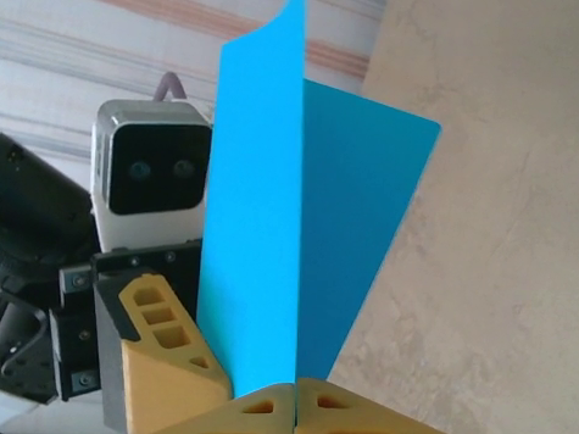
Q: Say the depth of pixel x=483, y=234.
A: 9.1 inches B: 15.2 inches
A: B
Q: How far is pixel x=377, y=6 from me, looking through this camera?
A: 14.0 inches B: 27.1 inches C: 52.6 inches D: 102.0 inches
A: B
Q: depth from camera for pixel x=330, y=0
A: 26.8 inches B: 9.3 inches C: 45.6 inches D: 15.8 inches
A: A
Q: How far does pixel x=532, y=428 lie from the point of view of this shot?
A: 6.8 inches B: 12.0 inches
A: B
